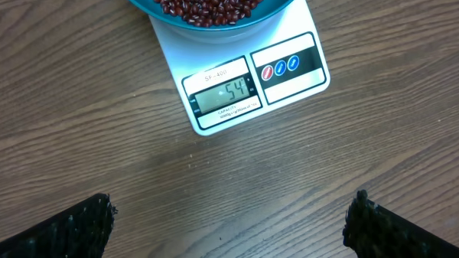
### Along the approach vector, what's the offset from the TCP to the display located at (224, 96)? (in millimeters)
Around 164 millimeters to go.

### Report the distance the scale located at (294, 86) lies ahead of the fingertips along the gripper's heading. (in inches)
6.9 inches along the approach axis.

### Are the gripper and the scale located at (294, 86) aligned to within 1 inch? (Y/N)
N

